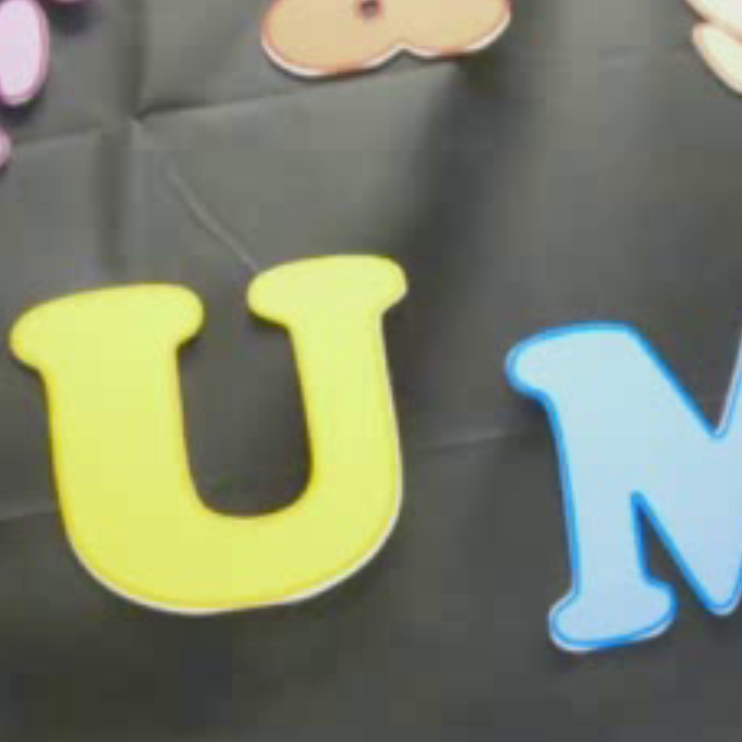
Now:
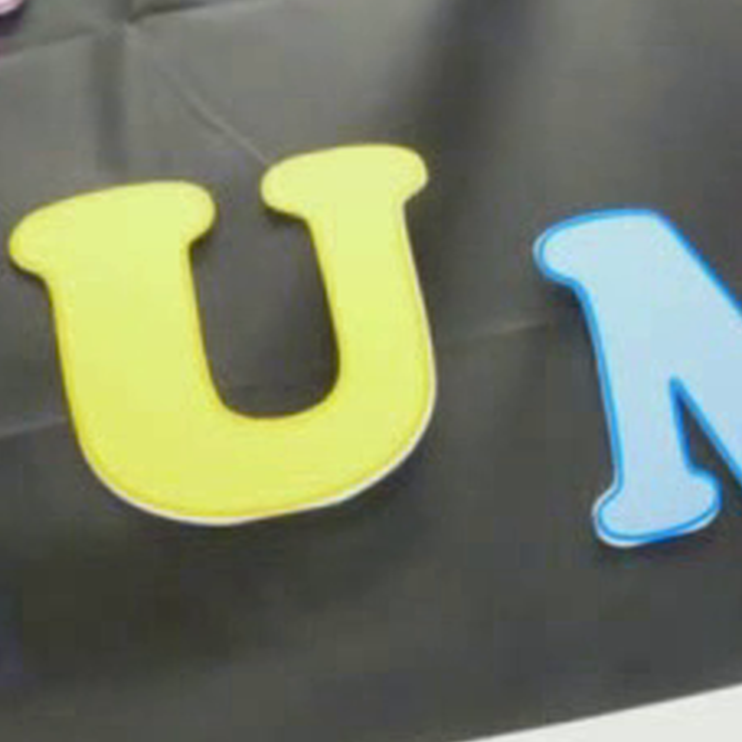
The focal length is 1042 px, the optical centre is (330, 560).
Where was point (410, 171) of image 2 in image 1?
[390, 282]
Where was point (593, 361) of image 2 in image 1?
[557, 473]
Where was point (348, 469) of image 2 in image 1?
[315, 567]
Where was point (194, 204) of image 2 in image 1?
[183, 307]
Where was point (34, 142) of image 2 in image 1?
[41, 234]
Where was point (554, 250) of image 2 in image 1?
[526, 362]
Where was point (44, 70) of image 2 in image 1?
[54, 162]
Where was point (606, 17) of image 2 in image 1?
[596, 125]
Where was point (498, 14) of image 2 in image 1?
[489, 121]
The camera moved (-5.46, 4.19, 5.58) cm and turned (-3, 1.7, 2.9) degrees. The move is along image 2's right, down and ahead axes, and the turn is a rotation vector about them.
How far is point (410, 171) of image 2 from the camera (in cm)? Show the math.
Match in image 1: (390, 282)
Lens distortion: too large to triangulate
Depth: about 84.8 cm
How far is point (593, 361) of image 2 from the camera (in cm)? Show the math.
Match in image 1: (557, 473)
Lens distortion: too large to triangulate
Depth: about 84.6 cm
